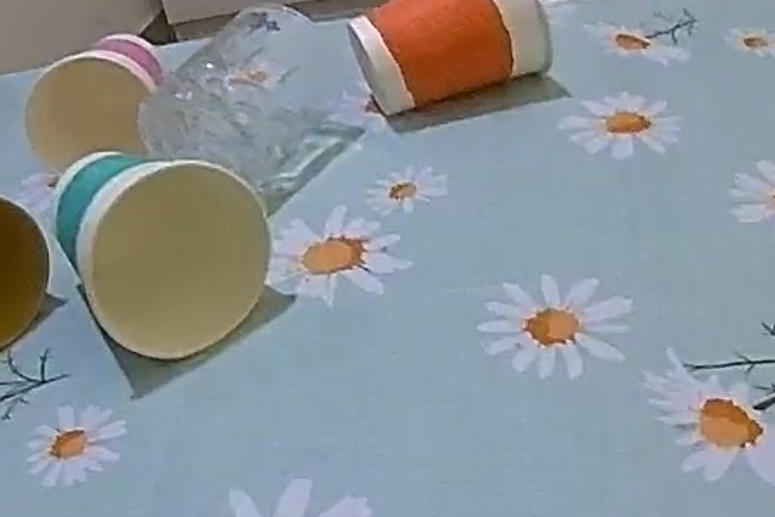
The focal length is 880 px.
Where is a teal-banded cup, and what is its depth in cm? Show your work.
Position in the image: (162, 237)
Edge pixels: (151, 356), (169, 160)
Size in pixels = √((169 - 151)² + (356 - 160)²) = 197 px
Physical size ≈ 7.5 cm
Distance from the camera = focal length · physical size / size in pixels = 880 · 7.5 / 197 = 33.5 cm
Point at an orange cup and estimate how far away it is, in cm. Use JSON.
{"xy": [474, 30], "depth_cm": 41.4}
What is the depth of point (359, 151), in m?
0.437
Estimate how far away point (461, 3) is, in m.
0.412
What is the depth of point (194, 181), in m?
0.318
